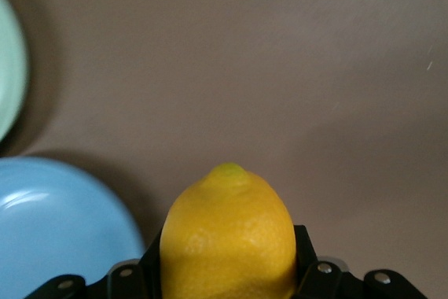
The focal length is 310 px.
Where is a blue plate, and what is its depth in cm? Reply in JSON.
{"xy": [65, 224], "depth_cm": 27.2}
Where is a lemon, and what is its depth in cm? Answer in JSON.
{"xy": [228, 246], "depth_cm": 11.4}
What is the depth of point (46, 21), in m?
0.260
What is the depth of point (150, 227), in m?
0.284
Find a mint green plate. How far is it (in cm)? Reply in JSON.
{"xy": [12, 47], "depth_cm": 24.3}
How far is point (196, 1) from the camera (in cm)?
26.5
